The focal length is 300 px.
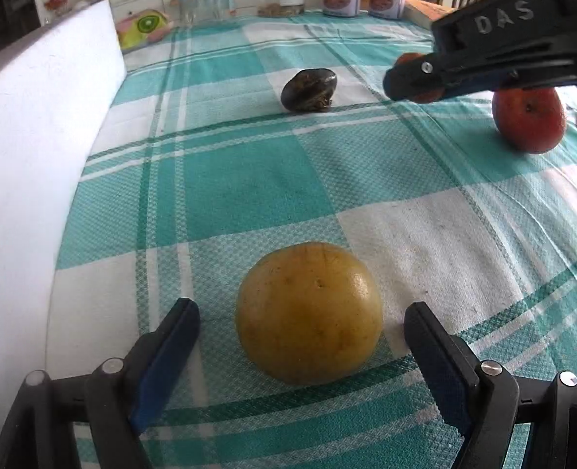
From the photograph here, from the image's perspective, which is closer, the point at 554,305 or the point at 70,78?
the point at 554,305

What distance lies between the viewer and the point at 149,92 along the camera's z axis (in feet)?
0.784

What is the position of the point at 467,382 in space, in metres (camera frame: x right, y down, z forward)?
(0.046, 0.039, 0.062)

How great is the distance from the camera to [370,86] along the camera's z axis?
22.8 centimetres

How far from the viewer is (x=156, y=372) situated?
0.243 feet

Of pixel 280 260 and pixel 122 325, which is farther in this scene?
pixel 122 325

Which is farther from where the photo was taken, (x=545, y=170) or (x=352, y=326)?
(x=545, y=170)

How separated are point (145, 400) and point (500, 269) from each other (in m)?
0.156

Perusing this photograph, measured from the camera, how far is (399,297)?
0.119 meters

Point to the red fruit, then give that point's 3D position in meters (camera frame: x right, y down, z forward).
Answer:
[529, 121], at (0.173, -0.080, 0.154)

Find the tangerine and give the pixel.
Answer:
(427, 95)

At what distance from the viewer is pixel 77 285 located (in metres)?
0.124

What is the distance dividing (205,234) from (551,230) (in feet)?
0.667

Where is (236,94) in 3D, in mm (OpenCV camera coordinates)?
(-42, -113, 222)

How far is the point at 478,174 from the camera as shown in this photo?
163mm

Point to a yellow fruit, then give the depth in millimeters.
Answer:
(308, 313), 77 millimeters

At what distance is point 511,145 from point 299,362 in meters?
0.227

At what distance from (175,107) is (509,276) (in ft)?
0.833

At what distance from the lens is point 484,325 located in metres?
0.108

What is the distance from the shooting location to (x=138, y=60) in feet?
0.980
